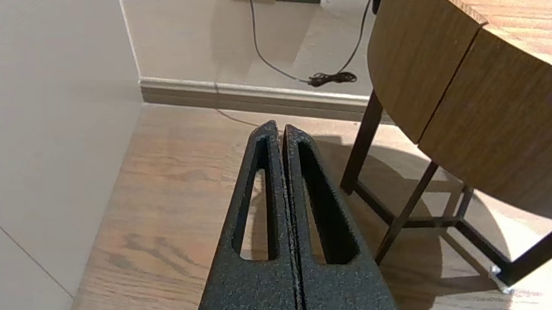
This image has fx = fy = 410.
Query: Distance, the table at (506, 93) to the surface at (6, 192), in meters? Roughly is fine.
Result: 0.51
Query: How far away does the table at (506, 93) sit from the point where this was shot, in meters? Roughly is fine.
Result: 0.35
Query: Tell me if the surface at (308, 105) is beyond 0.9m from the camera. Write 1 for yes and 0 for no.
Result: 1
Query: The surface at (6, 192) vs the surface at (167, 174), which is nearer the lens?
Result: surface at (6, 192)
Query: From this vantage point, how far off is the surface at (485, 216), in meters? Roughly is fine.
Result: 1.02
